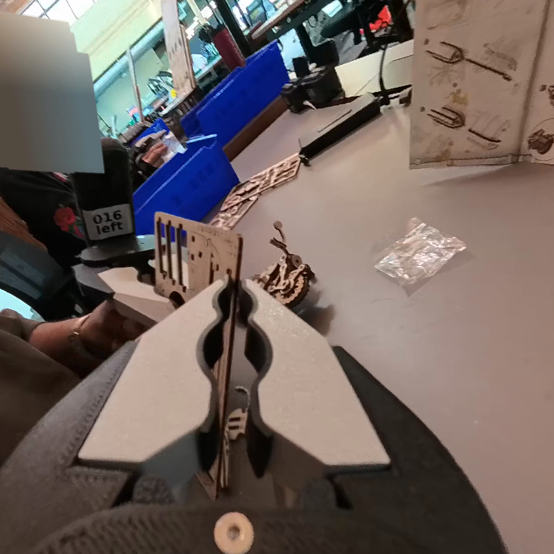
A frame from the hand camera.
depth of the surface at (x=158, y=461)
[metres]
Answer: 0.059 metres
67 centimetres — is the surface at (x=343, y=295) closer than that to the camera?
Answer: yes
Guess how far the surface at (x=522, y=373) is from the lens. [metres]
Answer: 0.198 metres
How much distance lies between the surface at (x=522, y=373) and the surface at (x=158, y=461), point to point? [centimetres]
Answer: 21.2 centimetres
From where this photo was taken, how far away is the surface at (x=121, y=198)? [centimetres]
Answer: 27.0 centimetres
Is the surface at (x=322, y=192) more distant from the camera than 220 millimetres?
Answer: yes
